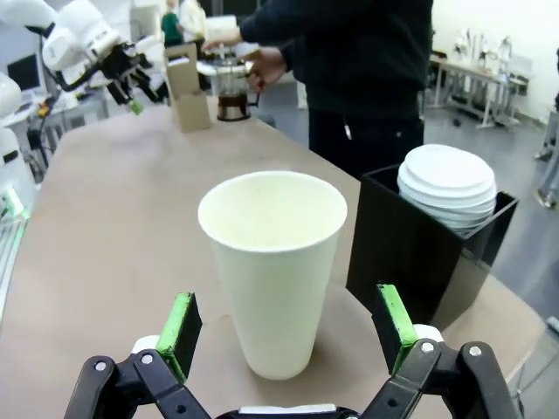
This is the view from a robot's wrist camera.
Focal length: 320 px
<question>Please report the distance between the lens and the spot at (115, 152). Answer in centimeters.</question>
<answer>71.4 centimeters</answer>
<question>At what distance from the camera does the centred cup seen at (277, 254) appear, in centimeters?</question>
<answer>15.6 centimeters</answer>
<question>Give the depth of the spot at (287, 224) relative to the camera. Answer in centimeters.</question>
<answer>23.5 centimeters</answer>
